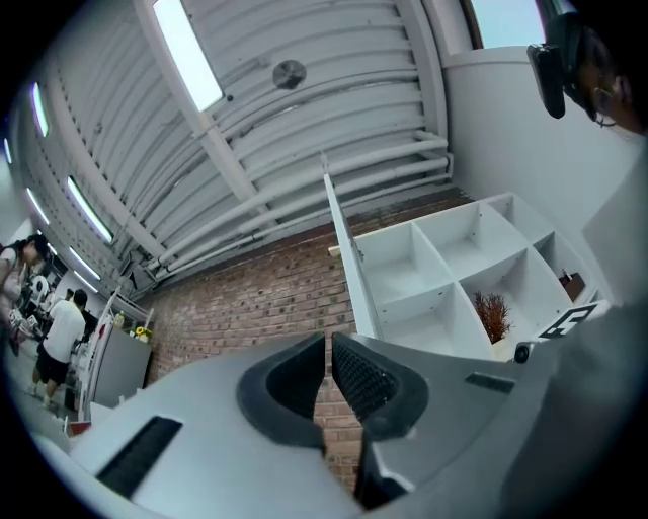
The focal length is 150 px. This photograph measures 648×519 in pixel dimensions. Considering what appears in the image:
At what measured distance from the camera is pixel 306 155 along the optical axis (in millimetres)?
1217

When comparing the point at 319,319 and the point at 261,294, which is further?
the point at 261,294

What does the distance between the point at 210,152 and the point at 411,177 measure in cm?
172.8

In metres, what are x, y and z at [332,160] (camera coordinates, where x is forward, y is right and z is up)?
(1.286, 0.059, 0.900)

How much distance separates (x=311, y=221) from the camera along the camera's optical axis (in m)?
1.38

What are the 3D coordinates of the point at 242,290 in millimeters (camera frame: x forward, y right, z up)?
(1137, -678, -267)

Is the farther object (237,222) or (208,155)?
(237,222)

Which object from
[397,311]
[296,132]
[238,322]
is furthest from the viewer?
[296,132]

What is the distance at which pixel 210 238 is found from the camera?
155.0 centimetres

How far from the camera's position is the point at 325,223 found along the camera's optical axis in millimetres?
1365

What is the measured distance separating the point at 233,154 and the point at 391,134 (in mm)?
1448

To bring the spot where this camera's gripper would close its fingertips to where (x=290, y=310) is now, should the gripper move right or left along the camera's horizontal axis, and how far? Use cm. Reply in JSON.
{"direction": "left", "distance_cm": 22.6}

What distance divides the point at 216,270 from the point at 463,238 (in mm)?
2187

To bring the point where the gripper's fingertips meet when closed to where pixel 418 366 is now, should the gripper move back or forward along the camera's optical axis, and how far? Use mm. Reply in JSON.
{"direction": "back", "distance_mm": 58}

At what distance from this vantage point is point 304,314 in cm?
83.6

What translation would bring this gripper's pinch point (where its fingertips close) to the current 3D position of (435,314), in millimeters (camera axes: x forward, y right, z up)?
(431, 451, -187)

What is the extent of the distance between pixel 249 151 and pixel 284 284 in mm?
1210

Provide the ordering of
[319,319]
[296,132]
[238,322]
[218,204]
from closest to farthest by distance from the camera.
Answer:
[319,319], [238,322], [296,132], [218,204]

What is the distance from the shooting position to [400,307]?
1.534 feet

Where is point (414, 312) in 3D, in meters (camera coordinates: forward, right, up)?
(0.527, 0.342, -0.214)

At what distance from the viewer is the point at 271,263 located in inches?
48.98

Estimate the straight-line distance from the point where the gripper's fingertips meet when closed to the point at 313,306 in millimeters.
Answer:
782

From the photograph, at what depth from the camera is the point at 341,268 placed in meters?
0.97

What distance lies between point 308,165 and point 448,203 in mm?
1270

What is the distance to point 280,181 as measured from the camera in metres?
1.40

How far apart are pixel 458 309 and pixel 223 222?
1626 millimetres

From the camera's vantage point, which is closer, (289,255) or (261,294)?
(261,294)
